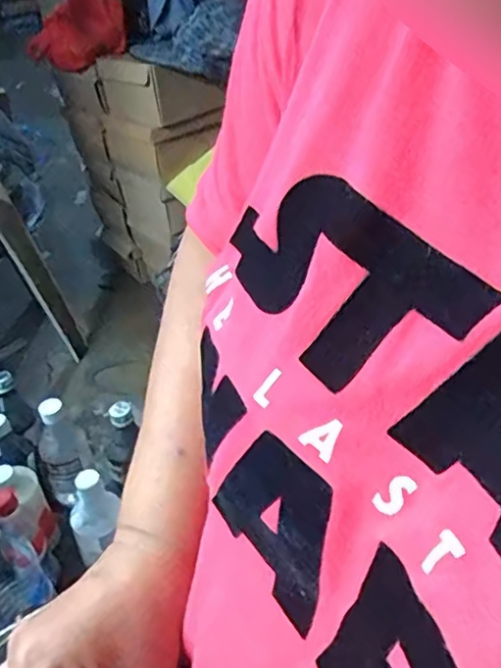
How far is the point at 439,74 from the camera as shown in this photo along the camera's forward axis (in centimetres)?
16.7

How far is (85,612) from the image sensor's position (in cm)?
26.5

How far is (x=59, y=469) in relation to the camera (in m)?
0.870

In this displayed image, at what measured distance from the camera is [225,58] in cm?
101.8

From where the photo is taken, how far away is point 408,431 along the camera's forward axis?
164mm

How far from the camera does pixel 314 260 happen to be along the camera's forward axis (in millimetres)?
187

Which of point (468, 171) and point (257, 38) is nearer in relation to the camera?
point (468, 171)

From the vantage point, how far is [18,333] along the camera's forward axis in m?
1.294

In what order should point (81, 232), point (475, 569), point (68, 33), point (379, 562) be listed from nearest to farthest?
point (475, 569) < point (379, 562) < point (68, 33) < point (81, 232)

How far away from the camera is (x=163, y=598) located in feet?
0.905

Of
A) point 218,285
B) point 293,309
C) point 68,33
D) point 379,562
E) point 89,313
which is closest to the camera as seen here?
point 379,562

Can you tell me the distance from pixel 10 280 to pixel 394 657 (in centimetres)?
145.9

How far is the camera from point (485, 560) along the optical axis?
0.136 m

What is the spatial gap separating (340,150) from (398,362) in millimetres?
72

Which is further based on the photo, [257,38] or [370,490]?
[257,38]

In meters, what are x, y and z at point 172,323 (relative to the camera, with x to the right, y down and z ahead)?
(-0.047, -0.006, 0.355)

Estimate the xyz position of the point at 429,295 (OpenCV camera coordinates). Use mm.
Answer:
(51, -11, 167)

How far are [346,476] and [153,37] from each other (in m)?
1.097

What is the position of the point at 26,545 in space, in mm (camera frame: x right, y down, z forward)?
(-253, 239, 680)

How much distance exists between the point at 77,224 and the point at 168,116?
0.651 m

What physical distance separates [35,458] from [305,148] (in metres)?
0.753

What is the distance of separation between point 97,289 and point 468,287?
1.316 meters
